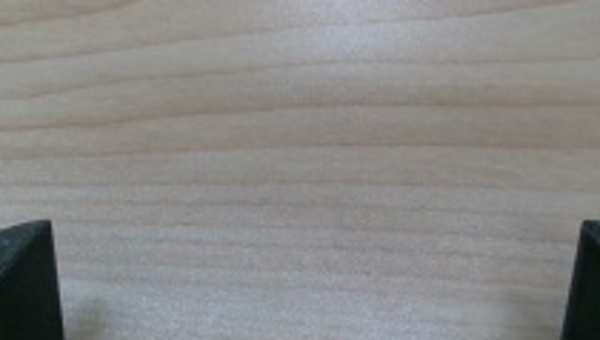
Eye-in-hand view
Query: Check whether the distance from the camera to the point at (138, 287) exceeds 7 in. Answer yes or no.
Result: No
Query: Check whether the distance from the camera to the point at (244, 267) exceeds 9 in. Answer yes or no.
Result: No
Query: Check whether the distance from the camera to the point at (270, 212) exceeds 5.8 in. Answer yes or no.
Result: No
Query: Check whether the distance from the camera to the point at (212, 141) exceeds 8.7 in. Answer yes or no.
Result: No
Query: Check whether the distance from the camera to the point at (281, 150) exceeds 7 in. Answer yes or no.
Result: No
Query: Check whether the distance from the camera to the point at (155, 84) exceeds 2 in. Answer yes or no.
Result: Yes
